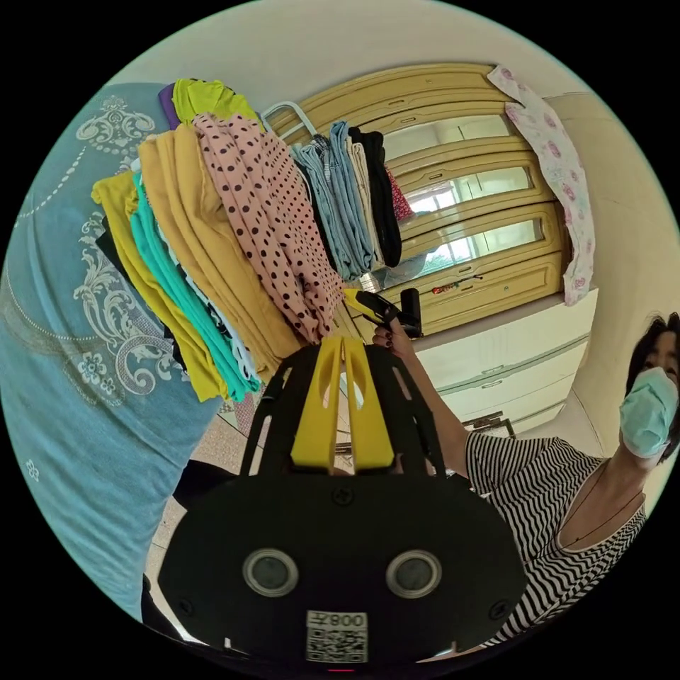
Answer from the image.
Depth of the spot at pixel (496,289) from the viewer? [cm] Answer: That's 93.0cm.
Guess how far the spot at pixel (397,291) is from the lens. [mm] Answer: About 1153mm.
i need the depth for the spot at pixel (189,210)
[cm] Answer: I'd say 11.1cm.
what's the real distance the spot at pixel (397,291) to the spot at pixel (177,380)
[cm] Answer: Straight line: 114.8cm.
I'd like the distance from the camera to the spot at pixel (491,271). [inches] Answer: 34.6in.
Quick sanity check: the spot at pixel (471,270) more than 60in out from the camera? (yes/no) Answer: No.
